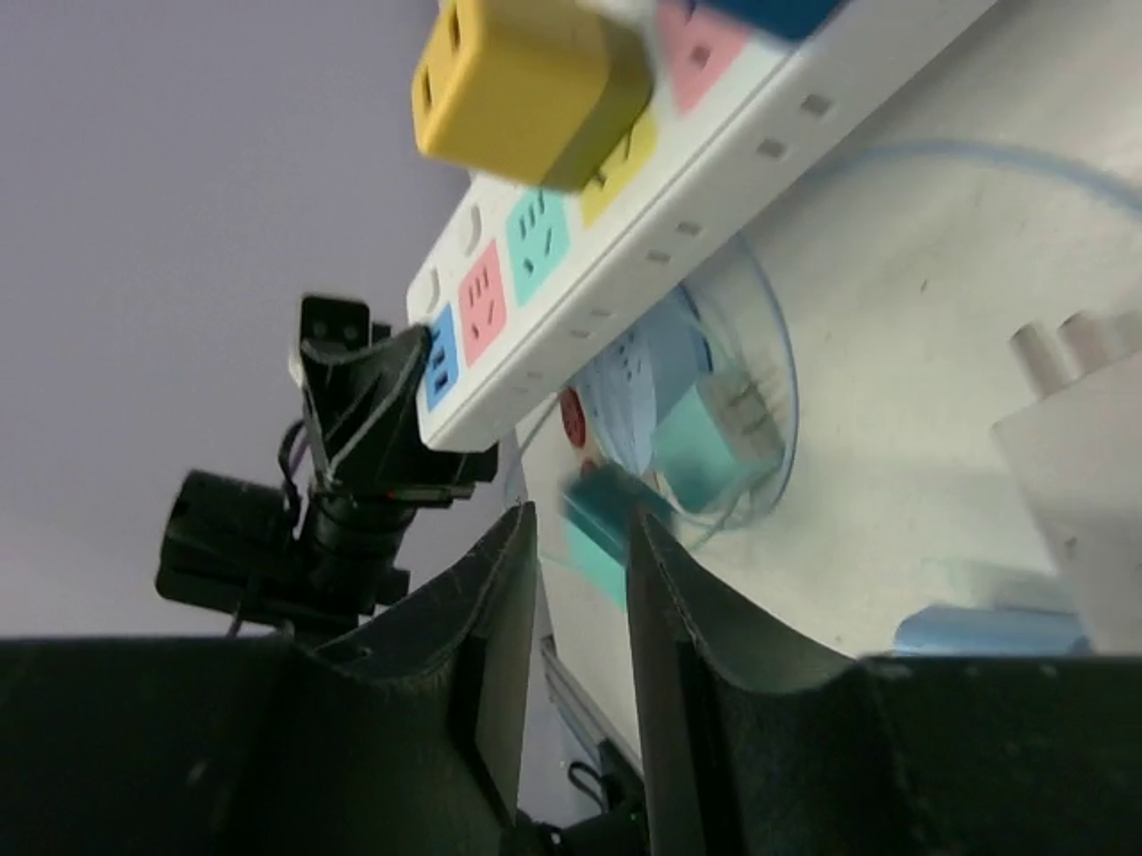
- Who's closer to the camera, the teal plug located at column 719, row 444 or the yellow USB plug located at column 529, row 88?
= yellow USB plug
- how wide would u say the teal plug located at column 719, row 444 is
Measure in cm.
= 5.0
